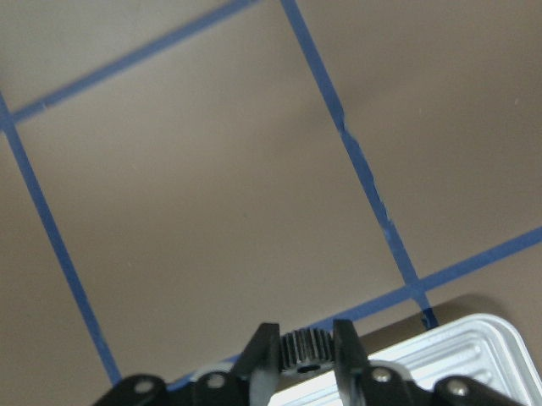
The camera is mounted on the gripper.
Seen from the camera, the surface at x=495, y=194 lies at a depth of 279 millimeters.
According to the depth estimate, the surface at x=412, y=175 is 285 millimeters from the camera.
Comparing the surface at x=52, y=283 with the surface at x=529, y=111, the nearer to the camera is the surface at x=529, y=111.
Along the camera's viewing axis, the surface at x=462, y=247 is 282 millimeters out.
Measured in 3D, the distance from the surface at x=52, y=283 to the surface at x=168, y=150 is 145 millimeters.
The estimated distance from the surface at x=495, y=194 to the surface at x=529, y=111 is 63 millimeters.
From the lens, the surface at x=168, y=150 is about 305 millimeters away.
